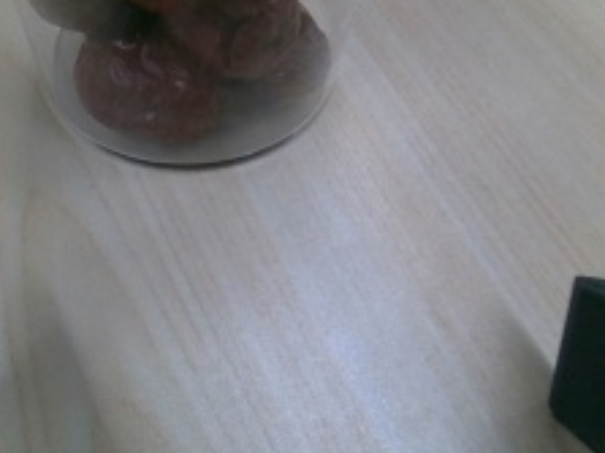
what depth is the spot at pixel (221, 47) at
Measure in cm. A rough figure will do. Reply in plain English.
10 centimetres.

Which is farther from the spot the photo was taken from, the spot at pixel (427, 117) or the spot at pixel (25, 234)? Reply in plain English.
That's the spot at pixel (427, 117).

How far back from the lens is the spot at pixel (541, 39) in cm? A rough figure will do. Reply in plain English.
Its depth is about 15 centimetres.

What is the depth value of the spot at pixel (104, 383) in cm? A rough figure will do. Reply in plain English.
Approximately 9 centimetres.

How far into the scene is the spot at pixel (359, 99), counting from the camera in cm? A rough figure will do. Reply in plain English.
13 centimetres, roughly.

